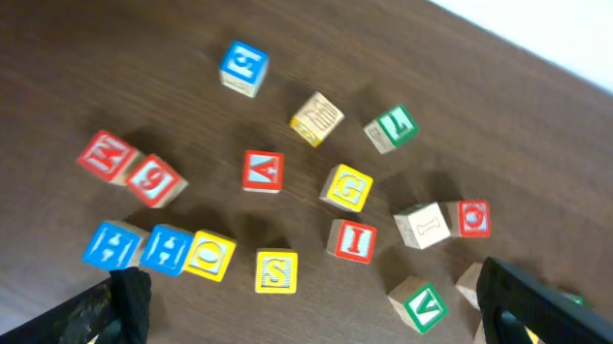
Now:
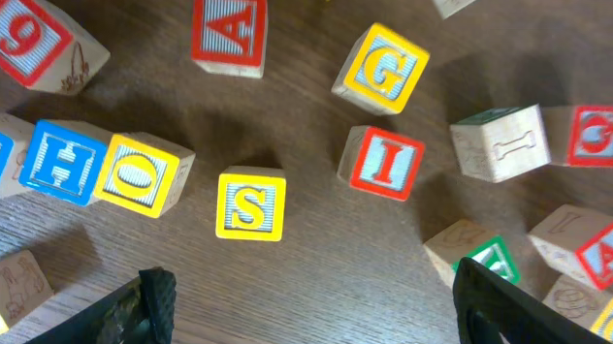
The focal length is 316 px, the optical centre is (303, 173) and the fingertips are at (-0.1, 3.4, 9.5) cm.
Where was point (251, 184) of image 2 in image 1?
[276, 257]
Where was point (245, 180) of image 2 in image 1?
[273, 255]
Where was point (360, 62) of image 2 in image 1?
[335, 184]
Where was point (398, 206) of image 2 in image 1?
[366, 269]
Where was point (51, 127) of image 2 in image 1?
[162, 228]
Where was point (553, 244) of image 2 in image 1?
[470, 289]
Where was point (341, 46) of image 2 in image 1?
[323, 172]
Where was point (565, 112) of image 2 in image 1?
[454, 205]
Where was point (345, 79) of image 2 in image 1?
[327, 194]
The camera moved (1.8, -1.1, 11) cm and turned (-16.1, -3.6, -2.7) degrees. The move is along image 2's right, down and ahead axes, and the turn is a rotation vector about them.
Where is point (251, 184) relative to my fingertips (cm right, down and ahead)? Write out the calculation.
Match in image 1: (276, 257)
Lens distortion: small
With the camera's turn undone = (276, 257) rotated by (16.1, 3.6, 2.7) degrees = (295, 165)
Parallax in x = 295 - 251 = 44 px
Pixels from centre = 295 - 303 = -8 px
Depth = (focal length * move right - pixels from centre * move ahead) / parallax = (316 * 1.8 - (-8) * 11) / 44 = (568.8 - (-88)) / 44 = 656.8 / 44 = 14.9 cm
Right of the camera = (x - centre x) * depth / focal length = (251 - 303) * 14.9 / 316 = -2.5 cm
Down from the camera = (y - centre y) * depth / focal length = (184 - 173) * 14.9 / 316 = 0.5 cm
From the fingertips = (right, down, depth) - fingertips = (-2.5, 0.5, 14.9) - (-0.1, 3.4, 9.5) = (-2.4, -2.9, 5.4) cm
Between the fingers? no
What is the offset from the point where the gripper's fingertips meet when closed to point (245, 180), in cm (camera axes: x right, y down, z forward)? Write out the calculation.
Match in image 1: (273, 255)
Lens distortion: small
With the camera's turn undone = (273, 255) rotated by (16.1, 3.6, 2.7) degrees = (292, 163)
Parallax in x = 292 - 245 = 47 px
Pixels from centre = 292 - 303 = -11 px
Depth = (focal length * move right - pixels from centre * move ahead) / parallax = (316 * 1.8 - (-11) * 11) / 47 = (568.8 - (-121)) / 47 = 689.8 / 47 = 14.7 cm
Right of the camera = (x - centre x) * depth / focal length = (245 - 303) * 14.7 / 316 = -2.7 cm
Down from the camera = (y - centre y) * depth / focal length = (180 - 173) * 14.7 / 316 = 0.3 cm
From the fingertips = (right, down, depth) - fingertips = (-2.7, 0.3, 14.7) - (-0.1, 3.4, 9.5) = (-2.6, -3.1, 5.2) cm
Between the fingers? no
